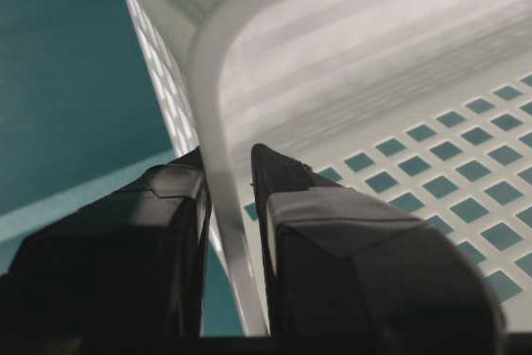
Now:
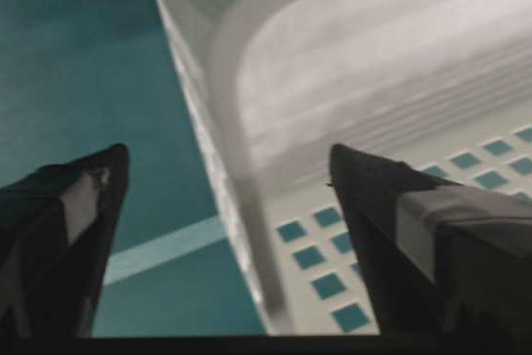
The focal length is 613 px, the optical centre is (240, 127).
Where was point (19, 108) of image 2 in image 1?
[23, 50]
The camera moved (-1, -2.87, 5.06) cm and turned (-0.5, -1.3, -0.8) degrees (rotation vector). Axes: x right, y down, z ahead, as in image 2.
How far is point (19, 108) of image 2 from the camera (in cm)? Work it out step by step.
In image 1: (23, 50)
Lens distortion: small
Corrected for the turn = (23, 50) rotated by (0.5, 1.3, 0.8) degrees = (39, 42)
Disparity in y = 42 - 108 = -66 px
Pixels from centre = 42 - 127 = -85 px
Depth = (focal length · move down - pixels from centre · move ahead) / disparity = (613 · (-2.87) - (-85) · 5.06) / (-66) = (-1759.31 - (-430.1)) / (-66) = -1329.21 / (-66) = 20.1 cm
